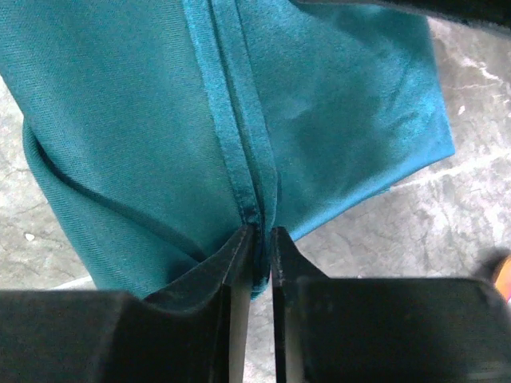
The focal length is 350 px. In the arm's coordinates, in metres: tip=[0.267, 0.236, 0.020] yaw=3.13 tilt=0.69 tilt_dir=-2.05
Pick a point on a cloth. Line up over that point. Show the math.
Cloth: at (223, 115)
Where the gripper would land: (258, 228)
Offset right in the picture: about -0.015 m
Offset up in the picture: about 0.050 m
Picture right, in the arm's axes = (cos(yaw), sin(yaw)) = (cos(3.13), sin(3.13)) = (-1.000, 0.012)
Picture up, in the arm's axes = (-sin(yaw), cos(yaw)) = (-0.012, -1.000)
Move = offset right * picture right + offset up * picture up = -0.015 * (-1.000, 0.012) + 0.050 * (-0.012, -1.000) = (0.014, -0.050) m
New position = tip + move = (0.267, 0.236) + (0.014, -0.050) = (0.281, 0.186) m
Length of the move = sqrt(0.014^2 + (-0.050)^2) = 0.052 m
Lined up before moving (within 0.02 m)? 0.052 >= 0.02, so no
